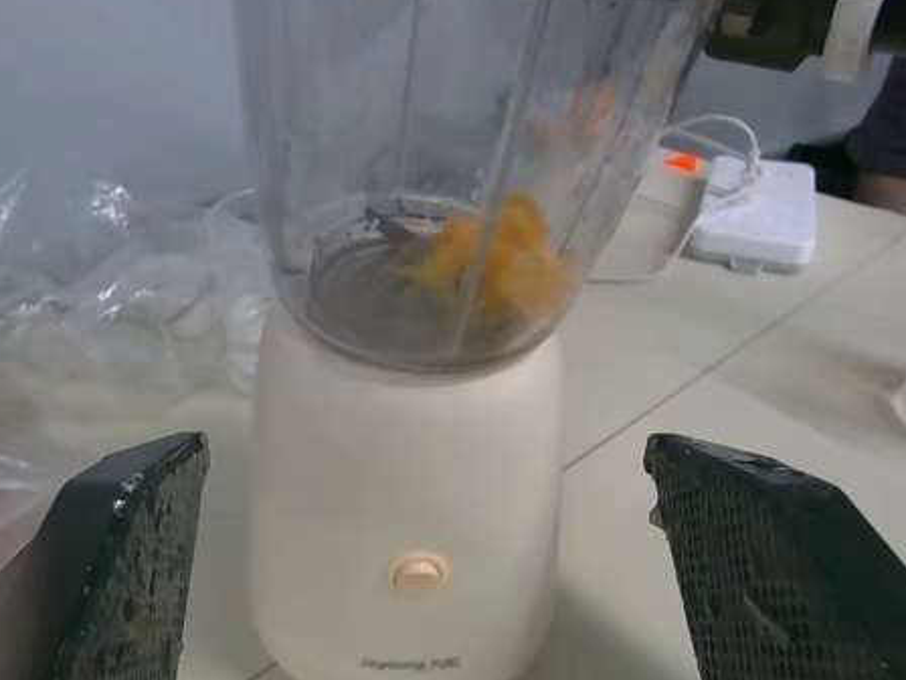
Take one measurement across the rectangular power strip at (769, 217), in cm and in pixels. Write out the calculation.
Real span ≈ 9.1 cm
Edge pixels: (700, 210), (816, 222)
Span in the image = √((816 − 700)² + (222 − 210)²) = 117 px
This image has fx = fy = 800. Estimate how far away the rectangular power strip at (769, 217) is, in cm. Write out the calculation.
Distance = focal length × real span ÷ span in the image = 800 × 9.1 ÷ 117 = 62.2 cm
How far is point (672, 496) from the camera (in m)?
0.098
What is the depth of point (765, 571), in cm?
7.4
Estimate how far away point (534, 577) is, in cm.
30.3
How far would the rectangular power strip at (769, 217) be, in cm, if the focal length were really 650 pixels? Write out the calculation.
Distance = focal length × real span ÷ span in the image = 650 × 9.1 ÷ 117 = 50.6 cm
